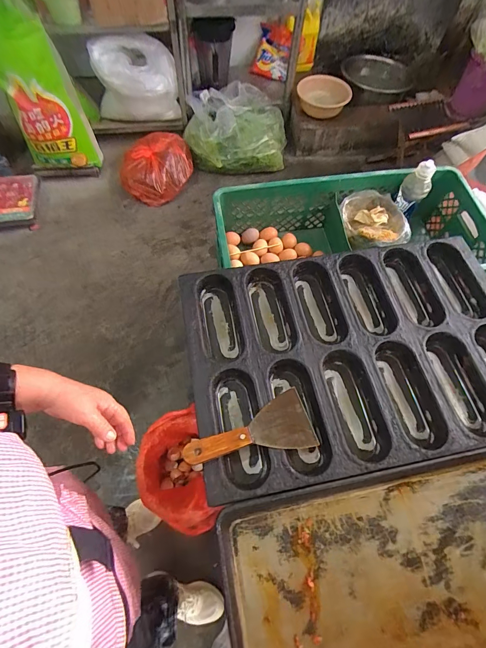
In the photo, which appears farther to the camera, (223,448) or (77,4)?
(77,4)

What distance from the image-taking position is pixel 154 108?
1.680 meters

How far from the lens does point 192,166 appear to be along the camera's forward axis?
172.1 cm

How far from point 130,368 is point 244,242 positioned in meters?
0.733

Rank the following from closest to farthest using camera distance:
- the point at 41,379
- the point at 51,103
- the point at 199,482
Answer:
the point at 41,379, the point at 199,482, the point at 51,103

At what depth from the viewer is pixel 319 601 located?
0.444 metres

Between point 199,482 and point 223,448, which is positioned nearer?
point 223,448

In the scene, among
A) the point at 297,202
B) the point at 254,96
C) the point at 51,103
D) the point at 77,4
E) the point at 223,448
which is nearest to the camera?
the point at 223,448

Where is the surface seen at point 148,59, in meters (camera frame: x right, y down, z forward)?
(-0.401, -1.115, 1.410)

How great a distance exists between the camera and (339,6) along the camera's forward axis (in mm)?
2044

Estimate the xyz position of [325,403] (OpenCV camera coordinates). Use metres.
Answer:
(0.134, 0.129, 0.539)

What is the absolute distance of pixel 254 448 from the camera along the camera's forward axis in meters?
0.528

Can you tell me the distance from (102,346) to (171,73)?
4.030ft

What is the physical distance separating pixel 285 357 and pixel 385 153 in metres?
1.909

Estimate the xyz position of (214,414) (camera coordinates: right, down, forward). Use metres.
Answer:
(-0.046, 0.144, 0.530)

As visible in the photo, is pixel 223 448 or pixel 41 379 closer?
pixel 41 379

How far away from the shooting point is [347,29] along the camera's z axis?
2.114 metres

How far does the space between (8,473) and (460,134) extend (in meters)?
2.258

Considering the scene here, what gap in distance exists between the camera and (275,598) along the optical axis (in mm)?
446

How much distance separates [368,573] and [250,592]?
0.535ft

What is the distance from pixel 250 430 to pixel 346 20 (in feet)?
8.704

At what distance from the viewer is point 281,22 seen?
1798 mm

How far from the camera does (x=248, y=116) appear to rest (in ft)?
5.758
